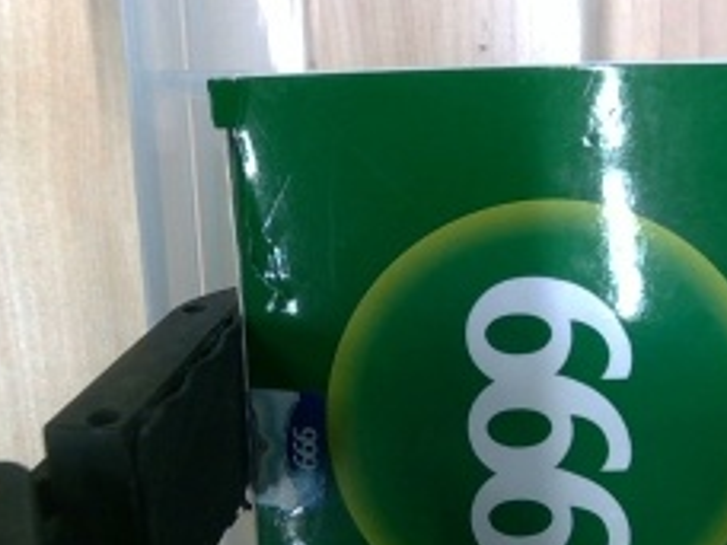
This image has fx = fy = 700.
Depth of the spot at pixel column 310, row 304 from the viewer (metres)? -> 0.084
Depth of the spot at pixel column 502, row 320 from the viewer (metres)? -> 0.079
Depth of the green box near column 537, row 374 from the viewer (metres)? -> 0.079
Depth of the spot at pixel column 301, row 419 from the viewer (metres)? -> 0.086
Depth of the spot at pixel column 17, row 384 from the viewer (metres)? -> 0.208
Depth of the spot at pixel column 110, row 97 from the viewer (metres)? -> 0.197
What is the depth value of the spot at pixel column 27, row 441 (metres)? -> 0.210
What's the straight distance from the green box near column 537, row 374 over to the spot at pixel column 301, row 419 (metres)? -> 0.029
